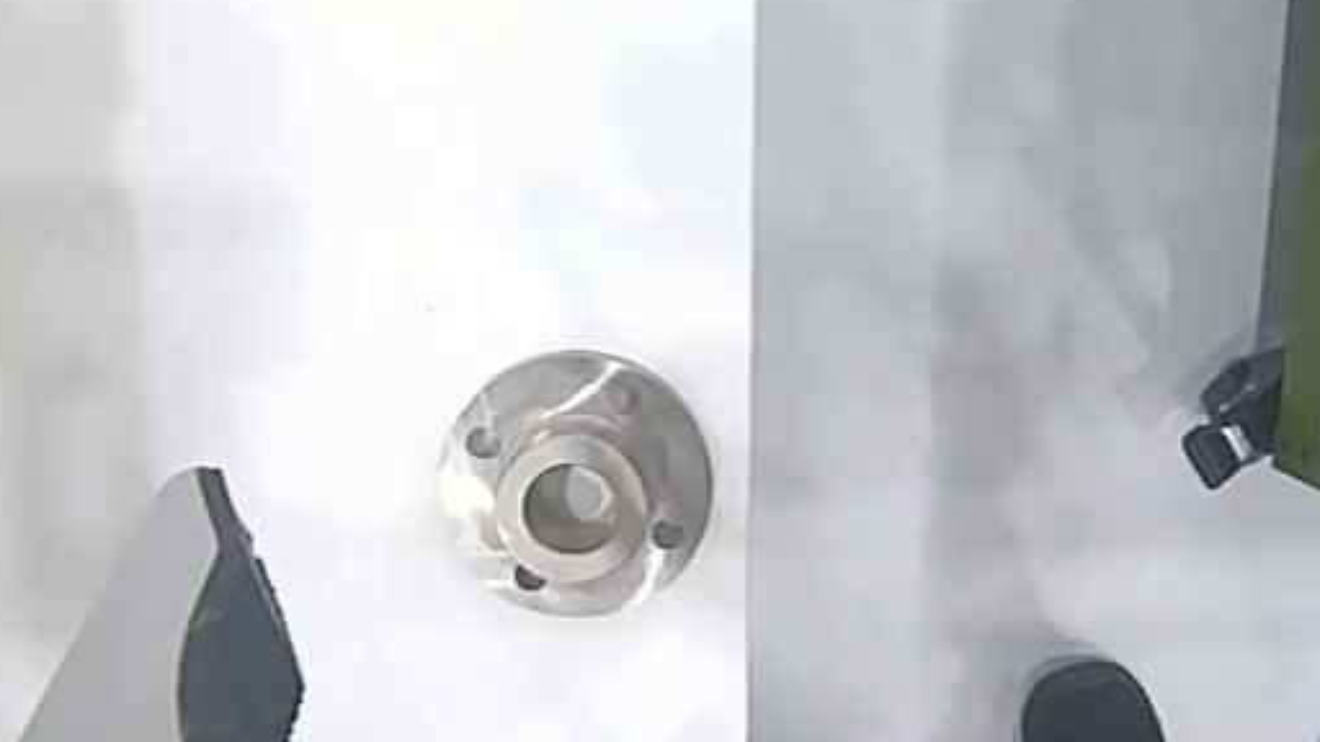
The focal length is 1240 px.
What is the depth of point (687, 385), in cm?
26.1
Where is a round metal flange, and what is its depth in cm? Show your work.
Location: (573, 480)
Edges: (436, 483), (710, 483)
Span in pixels = 710 - 436 = 274 px
Physical span ≈ 5.6 cm
Distance from the camera = focal length * physical span / span in pixels = 1240 * 5.6 / 274 = 25.3 cm
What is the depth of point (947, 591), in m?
0.90
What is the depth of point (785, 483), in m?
0.87
